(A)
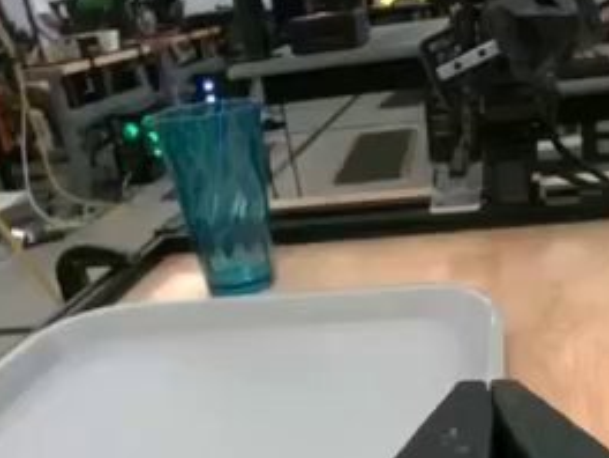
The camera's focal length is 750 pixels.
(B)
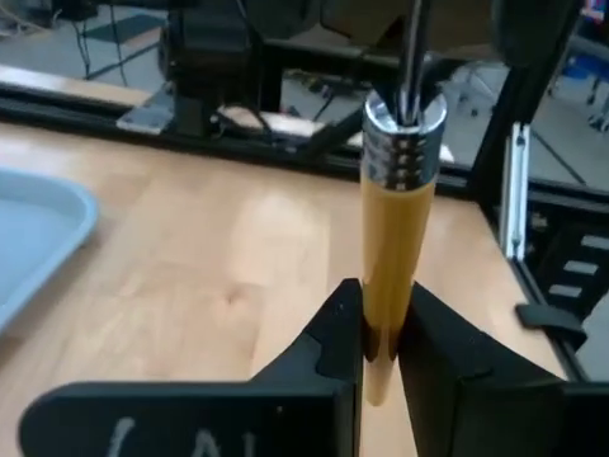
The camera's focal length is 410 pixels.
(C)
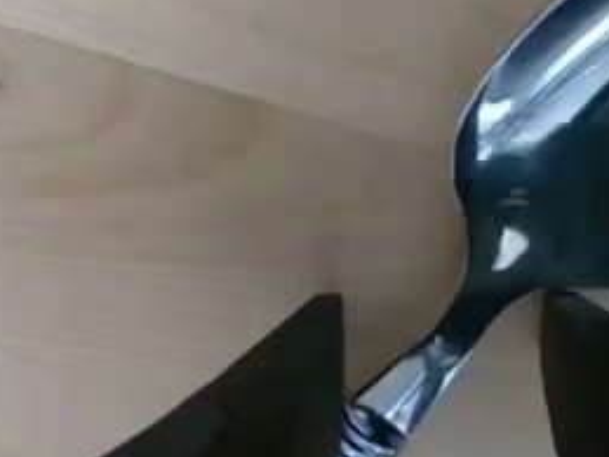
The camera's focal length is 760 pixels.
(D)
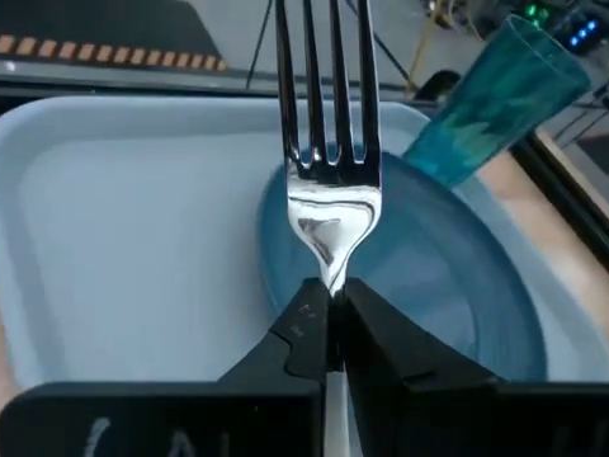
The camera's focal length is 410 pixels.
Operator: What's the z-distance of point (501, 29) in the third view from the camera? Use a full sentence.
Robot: From where the picture was taken, point (501, 29) in the third view is about 9 centimetres away.
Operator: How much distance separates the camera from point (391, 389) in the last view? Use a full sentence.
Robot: Point (391, 389) in the last view sits 6 centimetres from the camera.
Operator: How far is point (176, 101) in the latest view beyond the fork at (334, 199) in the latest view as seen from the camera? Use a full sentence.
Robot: The depth of point (176, 101) in the latest view exceeds that of the fork at (334, 199) in the latest view by 19 centimetres.
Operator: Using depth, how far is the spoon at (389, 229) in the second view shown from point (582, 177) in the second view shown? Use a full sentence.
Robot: The distance from the spoon at (389, 229) in the second view shown to point (582, 177) in the second view shown is 298 centimetres.
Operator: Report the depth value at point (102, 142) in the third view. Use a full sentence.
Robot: Point (102, 142) in the third view is at a depth of 10 centimetres.
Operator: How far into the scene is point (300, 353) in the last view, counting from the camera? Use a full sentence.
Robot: The image puts point (300, 353) in the last view at a depth of 7 centimetres.
